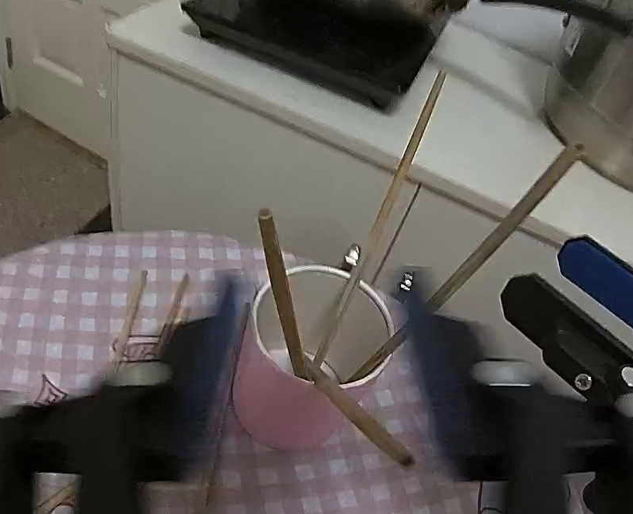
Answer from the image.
Between pixel (12,32) and pixel (584,106), the more distant from the lens is pixel (12,32).
From the viewpoint of this photo, pixel (396,382) is 37.4 cm away.
As far as I can tell, pixel (446,36) is 73.4 cm from the camera.
The camera sees pixel (399,147) at a depth of 47.3 cm.
Pixel (191,150) is at a depth of 55.8 cm.
Straight-line distance, pixel (191,150) to pixel (552,208): 40.7 cm.
